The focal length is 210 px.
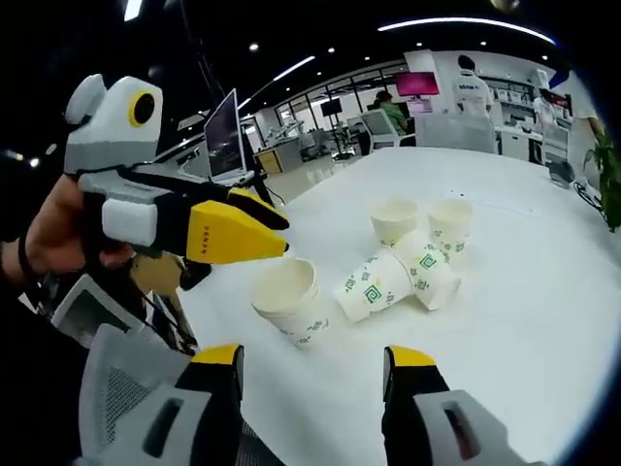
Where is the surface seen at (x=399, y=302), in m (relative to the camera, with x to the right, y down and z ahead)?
(0.112, 0.069, 0.240)

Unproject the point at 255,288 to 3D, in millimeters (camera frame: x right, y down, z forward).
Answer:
(-59, 42, 206)

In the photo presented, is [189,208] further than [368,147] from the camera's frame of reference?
No

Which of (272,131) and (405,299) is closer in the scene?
(405,299)

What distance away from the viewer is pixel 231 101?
0.398 metres

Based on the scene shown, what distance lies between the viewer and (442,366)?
153 mm

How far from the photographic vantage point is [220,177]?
617 millimetres

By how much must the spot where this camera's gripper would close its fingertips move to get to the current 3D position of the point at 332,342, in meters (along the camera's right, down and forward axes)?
(0.013, 0.056, 0.099)

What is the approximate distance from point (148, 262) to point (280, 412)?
5.810ft

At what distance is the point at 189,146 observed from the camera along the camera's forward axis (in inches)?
186.22

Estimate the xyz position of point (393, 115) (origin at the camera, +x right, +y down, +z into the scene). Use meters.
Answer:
(0.835, -1.377, 1.652)

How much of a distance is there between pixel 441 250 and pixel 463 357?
5.82 inches

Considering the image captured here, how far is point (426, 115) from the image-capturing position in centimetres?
76.9

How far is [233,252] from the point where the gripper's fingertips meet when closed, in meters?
0.083

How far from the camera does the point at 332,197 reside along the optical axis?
0.594 meters

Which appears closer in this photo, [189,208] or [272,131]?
[189,208]

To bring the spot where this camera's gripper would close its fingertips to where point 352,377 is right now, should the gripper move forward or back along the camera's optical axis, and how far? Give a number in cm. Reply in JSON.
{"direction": "forward", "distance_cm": 5.5}

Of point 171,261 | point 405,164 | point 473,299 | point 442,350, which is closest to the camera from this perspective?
point 442,350

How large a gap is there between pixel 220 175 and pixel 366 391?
2.288ft

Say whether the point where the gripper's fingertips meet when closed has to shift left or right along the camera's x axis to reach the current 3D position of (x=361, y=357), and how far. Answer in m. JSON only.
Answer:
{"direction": "right", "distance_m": 0.043}

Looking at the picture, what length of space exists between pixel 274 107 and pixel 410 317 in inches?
250.52

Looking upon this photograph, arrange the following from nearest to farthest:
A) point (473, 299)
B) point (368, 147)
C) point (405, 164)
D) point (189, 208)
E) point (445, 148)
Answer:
point (189, 208) → point (473, 299) → point (405, 164) → point (445, 148) → point (368, 147)

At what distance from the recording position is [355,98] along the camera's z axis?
4124 millimetres

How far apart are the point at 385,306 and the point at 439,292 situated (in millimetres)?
64

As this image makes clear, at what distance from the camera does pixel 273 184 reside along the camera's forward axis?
403.1 centimetres

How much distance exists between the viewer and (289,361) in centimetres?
21.9

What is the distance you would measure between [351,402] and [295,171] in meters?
4.755
